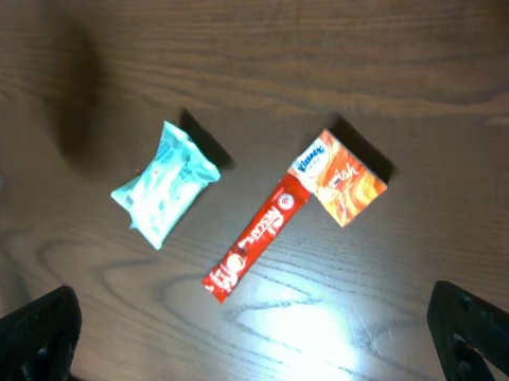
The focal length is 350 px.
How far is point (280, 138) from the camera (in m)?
0.344
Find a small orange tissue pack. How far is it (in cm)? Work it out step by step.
Location: (332, 174)
Edge pixels: (307, 149), (365, 207)
Size in pixels = √((365 - 307)² + (207 - 149)²) = 82 px
Physical size ≈ 6.9 cm
Depth = focal length · physical size / size in pixels = 350 · 6.9 / 82 = 29.5 cm
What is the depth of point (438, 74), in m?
0.289
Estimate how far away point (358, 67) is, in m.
0.312
